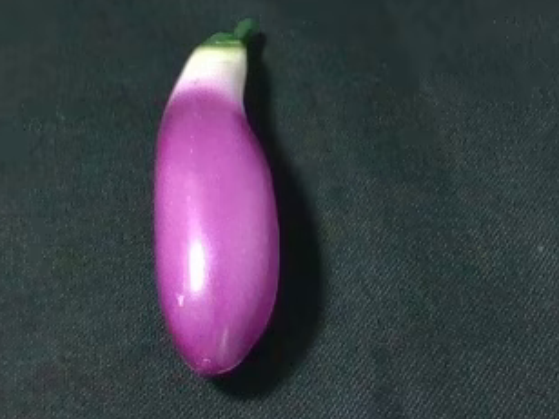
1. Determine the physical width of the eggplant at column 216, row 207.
~5.0 centimetres
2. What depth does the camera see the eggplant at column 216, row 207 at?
~43.6 centimetres
